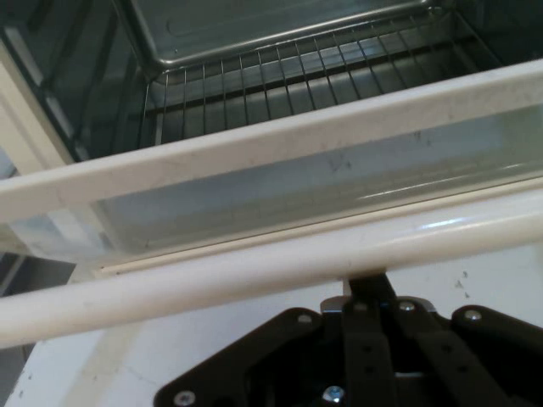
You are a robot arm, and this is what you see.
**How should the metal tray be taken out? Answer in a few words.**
Grip the rim, keep it level

**Looking at this photo, what's the depth of the point at (180,366)? Use cm.**
41.0 cm

**What depth does the camera see the point at (478,317) at? Use cm.**
13.5 cm

**Depth to the shiny metal tray at (254,25), please. Use cm.**
62.6 cm

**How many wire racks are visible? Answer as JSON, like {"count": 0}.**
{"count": 1}

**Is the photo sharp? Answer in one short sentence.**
No, the photo looks somewhat soft and grainy.

**From the viewpoint of this shot, is the point at (93,382) under 20 cm away?**
no

